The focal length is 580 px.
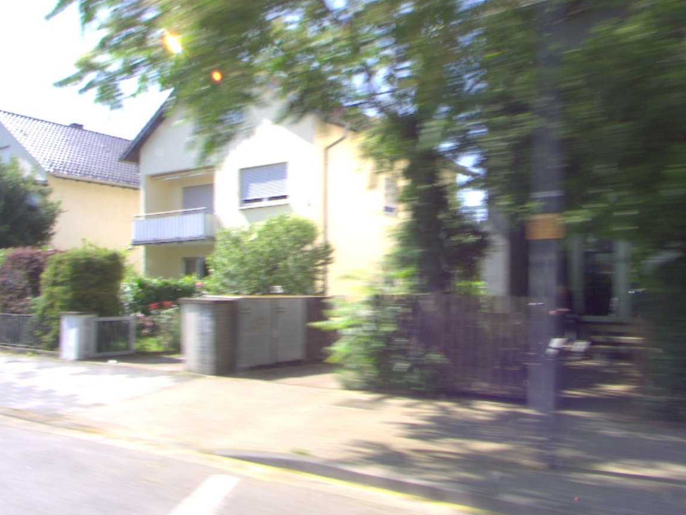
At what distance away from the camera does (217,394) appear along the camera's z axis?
27.9 feet

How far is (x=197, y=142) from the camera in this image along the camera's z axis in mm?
7744

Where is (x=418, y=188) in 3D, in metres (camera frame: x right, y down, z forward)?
(1.04, -0.89, 7.84)

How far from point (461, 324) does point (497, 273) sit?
4556 millimetres

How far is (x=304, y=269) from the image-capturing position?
55.7 ft

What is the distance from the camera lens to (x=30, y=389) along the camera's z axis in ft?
31.3

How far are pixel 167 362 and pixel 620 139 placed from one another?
31.8ft

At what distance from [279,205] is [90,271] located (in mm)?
7755

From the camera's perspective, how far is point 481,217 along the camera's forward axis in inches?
384

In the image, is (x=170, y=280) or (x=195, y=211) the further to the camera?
(x=195, y=211)

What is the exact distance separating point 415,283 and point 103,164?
28.0 metres

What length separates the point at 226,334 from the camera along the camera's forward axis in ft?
33.2

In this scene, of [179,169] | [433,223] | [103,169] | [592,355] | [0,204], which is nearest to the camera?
[433,223]

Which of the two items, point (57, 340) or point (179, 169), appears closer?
point (57, 340)

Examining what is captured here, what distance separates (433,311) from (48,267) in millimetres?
9925

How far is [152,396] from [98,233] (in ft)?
79.4

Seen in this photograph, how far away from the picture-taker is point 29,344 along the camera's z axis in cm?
1410

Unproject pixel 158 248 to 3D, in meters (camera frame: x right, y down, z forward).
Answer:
(-7.48, -0.34, 24.57)

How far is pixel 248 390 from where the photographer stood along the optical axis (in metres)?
8.55

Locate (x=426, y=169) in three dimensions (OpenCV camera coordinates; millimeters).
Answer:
(1108, -1107, 7618)

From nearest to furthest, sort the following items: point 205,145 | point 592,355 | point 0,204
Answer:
point 205,145 < point 592,355 < point 0,204

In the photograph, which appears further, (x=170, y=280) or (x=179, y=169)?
(x=179, y=169)

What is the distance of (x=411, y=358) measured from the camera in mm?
7700
